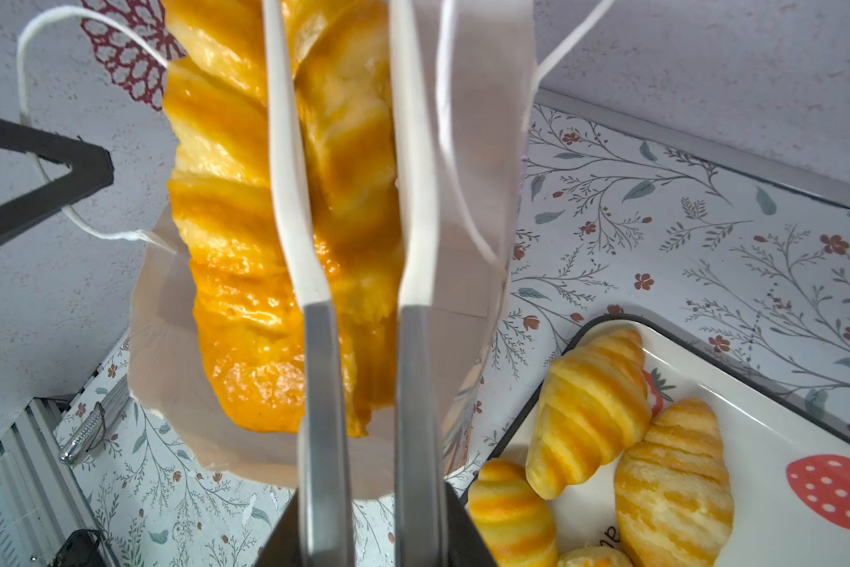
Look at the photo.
### What is the distance that the fingertips are from the croissant at (672, 480)?
A. 27.7cm
B. 44.0cm
A. 27.7cm

### What is the distance that the fingertips are from the white strawberry-print tray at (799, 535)?
A. 36.7cm
B. 15.8cm
C. 24.0cm
A. 36.7cm

